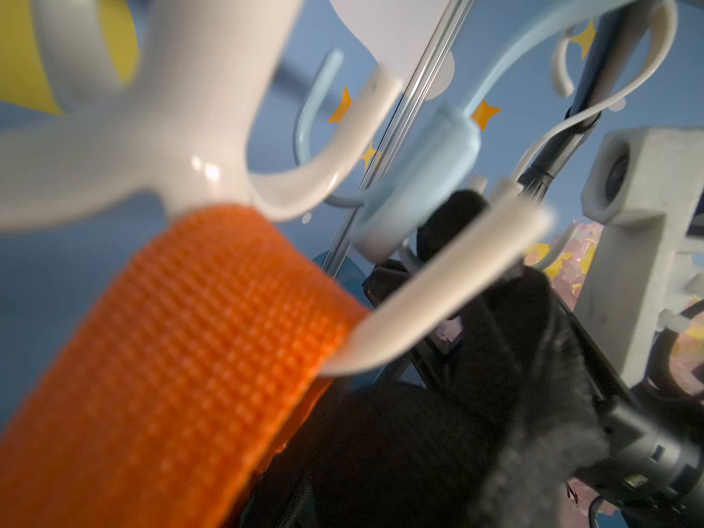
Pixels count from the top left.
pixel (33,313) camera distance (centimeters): 30.8
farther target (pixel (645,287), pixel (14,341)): pixel (14,341)
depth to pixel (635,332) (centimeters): 11.1
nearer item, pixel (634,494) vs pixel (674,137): pixel (674,137)
